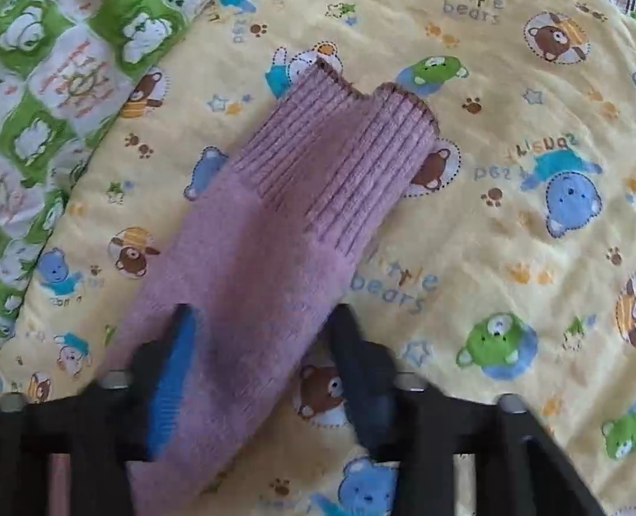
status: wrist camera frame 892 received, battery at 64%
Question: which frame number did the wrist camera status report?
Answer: frame 892

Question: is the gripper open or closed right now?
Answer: the gripper is open, with its two fingers spread apart.

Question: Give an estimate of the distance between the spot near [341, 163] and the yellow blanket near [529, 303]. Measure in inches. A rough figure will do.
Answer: Approximately 4 inches.

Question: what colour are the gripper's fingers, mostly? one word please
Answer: black

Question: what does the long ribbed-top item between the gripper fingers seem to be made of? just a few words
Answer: soft knitted fabric

